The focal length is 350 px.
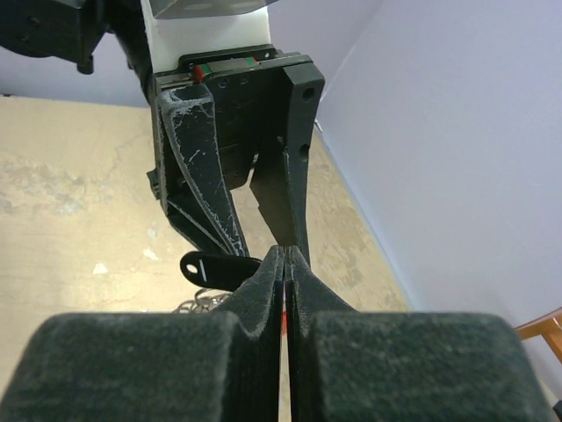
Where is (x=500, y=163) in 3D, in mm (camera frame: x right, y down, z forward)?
(352, -85, 562)

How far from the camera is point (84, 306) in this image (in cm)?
44.2

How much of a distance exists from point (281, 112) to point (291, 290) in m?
0.11

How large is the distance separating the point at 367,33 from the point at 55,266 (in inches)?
29.79

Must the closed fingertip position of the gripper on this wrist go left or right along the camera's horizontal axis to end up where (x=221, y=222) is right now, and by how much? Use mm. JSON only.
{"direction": "left", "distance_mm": 32}

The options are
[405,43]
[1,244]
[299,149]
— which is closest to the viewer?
[299,149]

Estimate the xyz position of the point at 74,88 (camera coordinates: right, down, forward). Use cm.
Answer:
(-39.8, -23.8, 63.8)

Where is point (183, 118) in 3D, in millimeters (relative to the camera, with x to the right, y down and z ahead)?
(-43, -40, 142)

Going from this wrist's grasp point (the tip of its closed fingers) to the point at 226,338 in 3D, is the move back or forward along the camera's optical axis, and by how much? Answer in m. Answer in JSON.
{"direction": "back", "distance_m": 0.116}

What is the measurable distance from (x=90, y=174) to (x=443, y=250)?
2.092 feet

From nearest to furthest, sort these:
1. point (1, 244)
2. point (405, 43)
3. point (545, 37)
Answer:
point (1, 244) < point (545, 37) < point (405, 43)

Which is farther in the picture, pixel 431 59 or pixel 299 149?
pixel 431 59

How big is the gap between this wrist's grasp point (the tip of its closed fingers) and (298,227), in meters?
0.06

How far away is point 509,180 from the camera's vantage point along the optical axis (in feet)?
1.81

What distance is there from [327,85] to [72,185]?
0.63 m

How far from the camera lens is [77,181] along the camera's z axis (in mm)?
536

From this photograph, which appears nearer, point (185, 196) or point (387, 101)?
point (185, 196)

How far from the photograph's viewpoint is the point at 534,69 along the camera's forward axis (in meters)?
0.52

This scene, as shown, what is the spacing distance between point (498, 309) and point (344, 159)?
0.46 metres

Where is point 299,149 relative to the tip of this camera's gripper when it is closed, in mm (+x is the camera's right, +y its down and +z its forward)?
(8, -53, 44)

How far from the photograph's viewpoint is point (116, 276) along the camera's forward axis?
0.48m

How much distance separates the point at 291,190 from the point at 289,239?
0.04 metres

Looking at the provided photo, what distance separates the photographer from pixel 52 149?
548mm

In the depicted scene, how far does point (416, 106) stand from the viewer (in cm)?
68.5

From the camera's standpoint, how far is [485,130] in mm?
579

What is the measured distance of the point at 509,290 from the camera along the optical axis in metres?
0.56

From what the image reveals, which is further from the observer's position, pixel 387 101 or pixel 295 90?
pixel 387 101
